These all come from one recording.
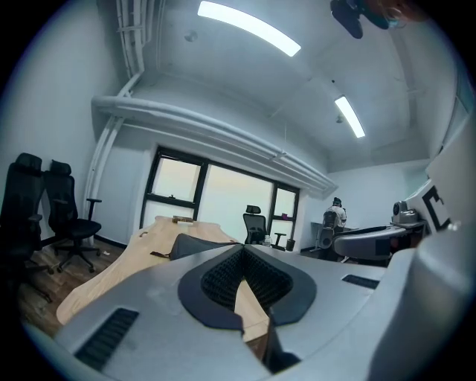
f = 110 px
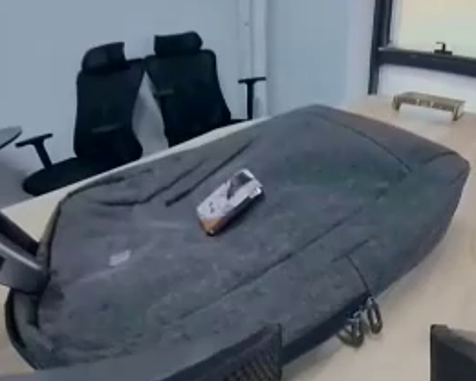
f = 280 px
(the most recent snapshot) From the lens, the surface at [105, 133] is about 1.4 meters away.
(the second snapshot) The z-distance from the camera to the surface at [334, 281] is 0.2 meters.
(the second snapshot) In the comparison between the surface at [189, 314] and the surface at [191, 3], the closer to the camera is the surface at [189, 314].
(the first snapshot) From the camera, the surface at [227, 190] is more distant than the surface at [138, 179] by 0.8 meters.
